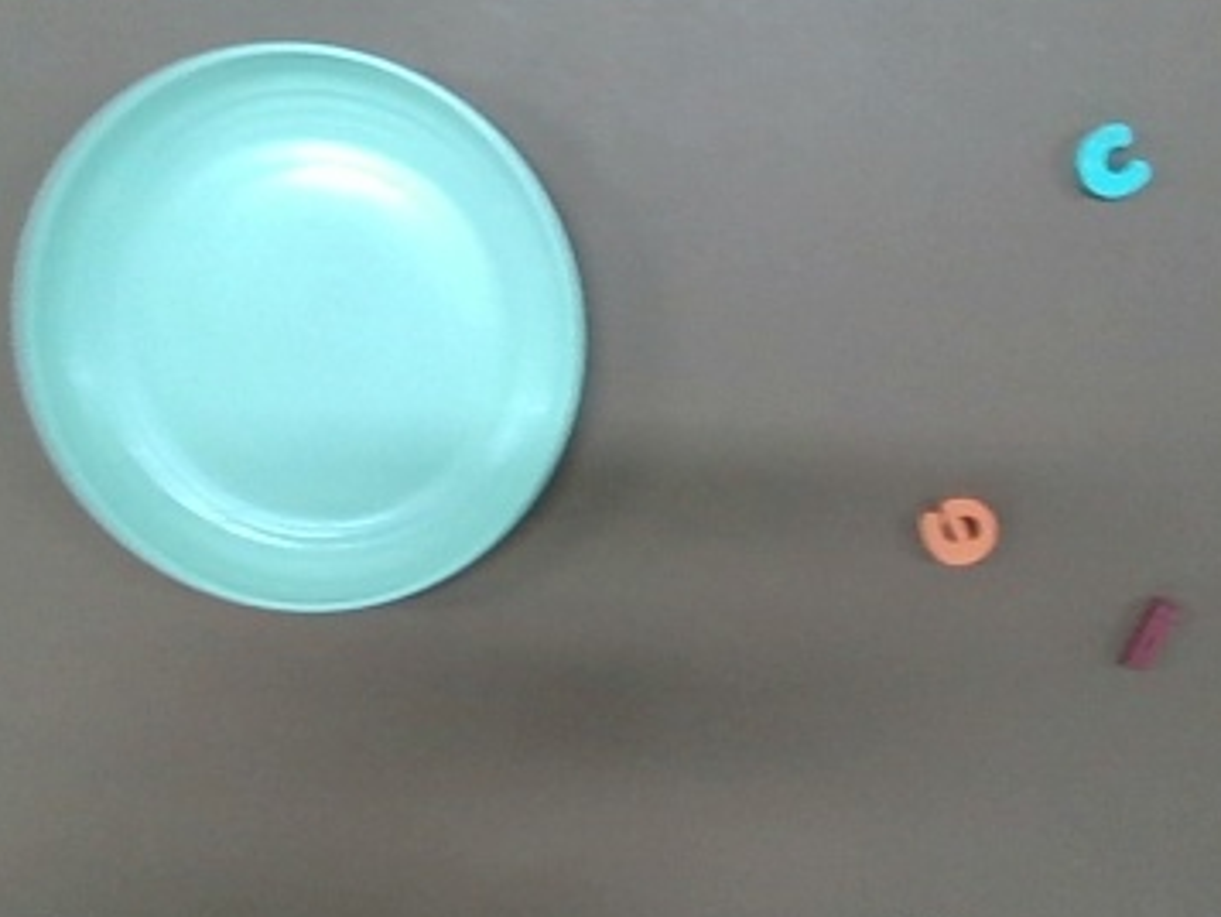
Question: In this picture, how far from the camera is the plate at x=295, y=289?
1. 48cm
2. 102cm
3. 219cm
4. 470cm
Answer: 1

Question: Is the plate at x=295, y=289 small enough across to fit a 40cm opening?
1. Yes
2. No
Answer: 1

